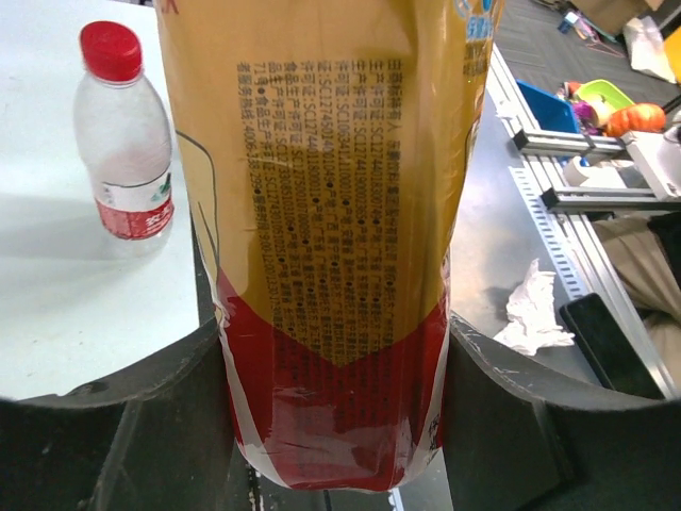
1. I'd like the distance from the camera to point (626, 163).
About 0.803 m
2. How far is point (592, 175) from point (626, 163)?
About 0.149 m
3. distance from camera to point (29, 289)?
About 0.367 m
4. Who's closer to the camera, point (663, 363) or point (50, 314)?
Point (50, 314)
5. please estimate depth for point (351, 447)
About 0.109 m
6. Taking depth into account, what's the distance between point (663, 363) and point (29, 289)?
About 0.774 m
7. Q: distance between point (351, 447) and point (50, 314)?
About 0.364 m
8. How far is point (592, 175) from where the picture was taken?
About 0.720 m
